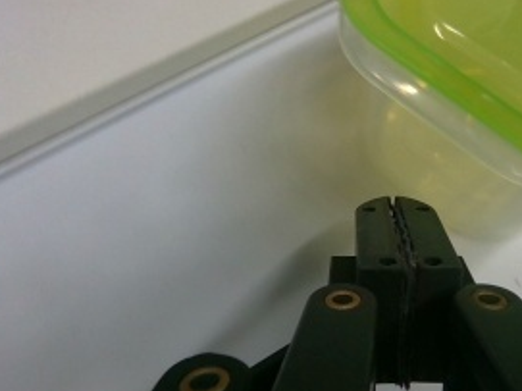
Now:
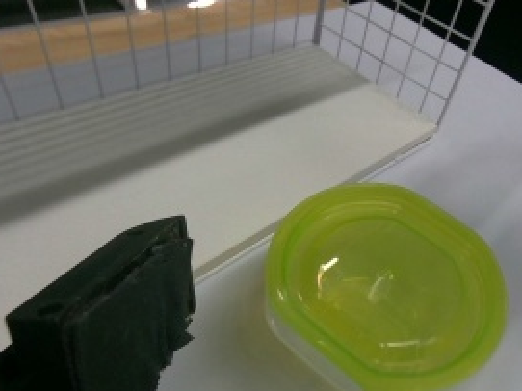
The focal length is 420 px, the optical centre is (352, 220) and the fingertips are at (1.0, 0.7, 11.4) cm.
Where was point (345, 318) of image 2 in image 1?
[482, 59]
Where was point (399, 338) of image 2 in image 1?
out of view
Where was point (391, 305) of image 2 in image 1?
out of view
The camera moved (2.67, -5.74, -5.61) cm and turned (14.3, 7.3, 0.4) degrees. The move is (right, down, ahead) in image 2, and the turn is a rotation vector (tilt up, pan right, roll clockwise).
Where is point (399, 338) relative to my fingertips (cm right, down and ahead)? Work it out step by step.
In image 1: out of view, so can't triangulate
Estimated depth ≈ 17.3 cm
Right of the camera = (x - centre x) · depth / focal length = (399 - 352) · 17.3 / 420 = 1.9 cm
Down from the camera = (y - centre y) · depth / focal length = (338 - 220) · 17.3 / 420 = 4.9 cm
Offset = (right, down, depth) - fingertips = (1.9, 4.9, 17.3) - (1.0, 0.7, 11.4) = (0.9, 4.2, 5.9) cm
If I closed now, would that point be between the fingertips? no
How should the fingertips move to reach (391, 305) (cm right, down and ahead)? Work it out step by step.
In image 1: out of view, so can't triangulate
Estimated depth ≈ 18.2 cm
Right of the camera = (x - centre x) · depth / focal length = (391 - 352) · 18.2 / 420 = 1.7 cm
Down from the camera = (y - centre y) · depth / focal length = (305 - 220) · 18.2 / 420 = 3.7 cm
Offset = (right, down, depth) - fingertips = (1.7, 3.7, 18.2) - (1.0, 0.7, 11.4) = (0.7, 3.0, 6.8) cm
If I closed now, would that point be between the fingertips? no
